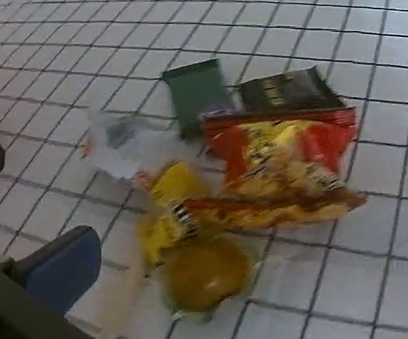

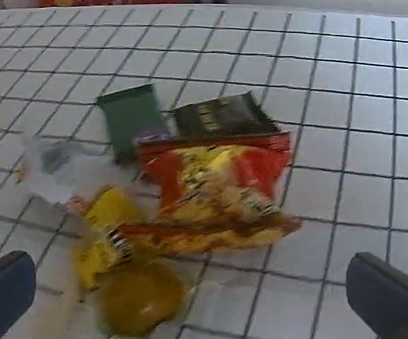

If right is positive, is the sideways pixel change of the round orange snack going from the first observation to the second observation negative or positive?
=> negative
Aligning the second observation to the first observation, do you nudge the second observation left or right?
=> right
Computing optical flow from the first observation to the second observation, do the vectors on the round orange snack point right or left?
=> left
